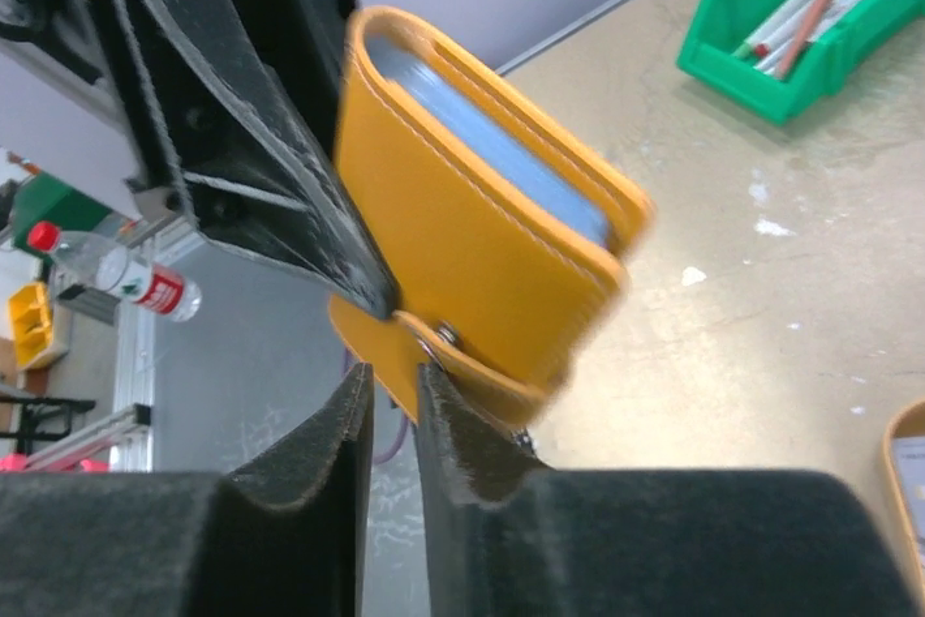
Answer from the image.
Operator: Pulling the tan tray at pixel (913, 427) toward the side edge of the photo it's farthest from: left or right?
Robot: Left
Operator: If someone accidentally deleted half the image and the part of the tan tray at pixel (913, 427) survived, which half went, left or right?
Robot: Left
